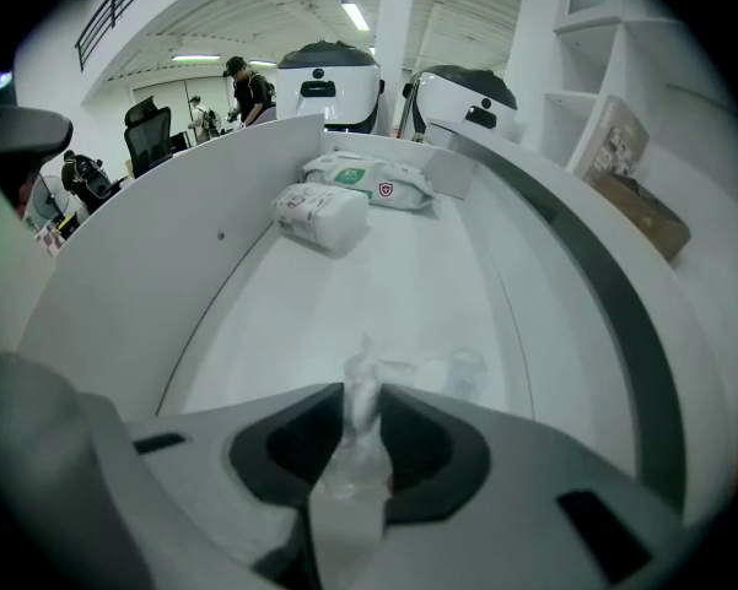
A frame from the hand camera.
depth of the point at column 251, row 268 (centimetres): 16.4
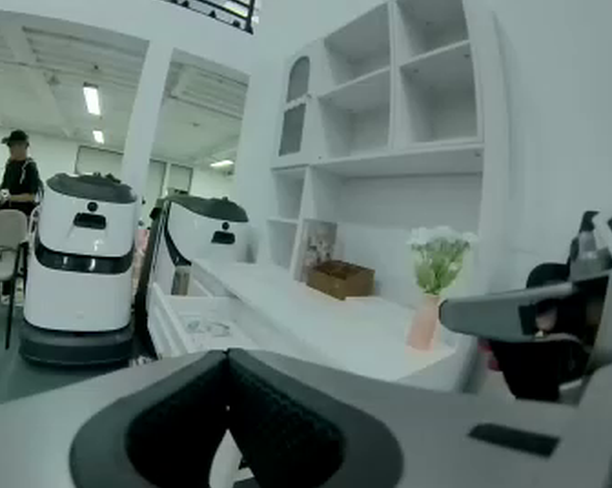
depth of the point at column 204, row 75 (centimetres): 260.0
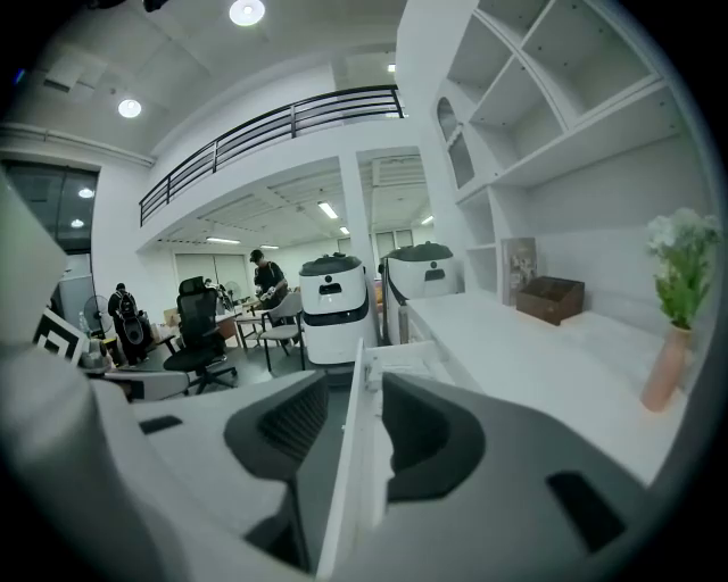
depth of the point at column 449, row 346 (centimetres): 39.6
